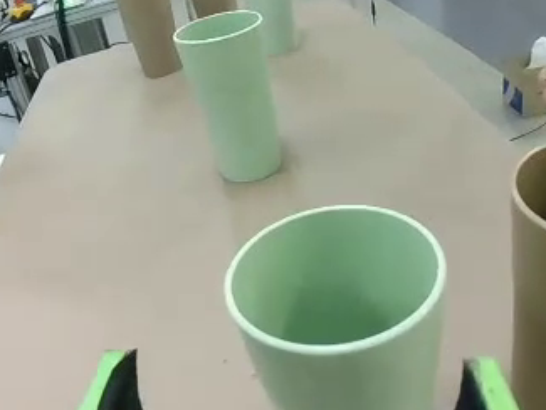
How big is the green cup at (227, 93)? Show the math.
Real size ≈ 17.5 cm
Endpoints: (216, 16), (241, 182)
Apparent size = √((241 - 216)² + (182 - 16)²) = 168 px
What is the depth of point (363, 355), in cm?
19.9
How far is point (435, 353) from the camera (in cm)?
23.0
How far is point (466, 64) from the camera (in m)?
2.99
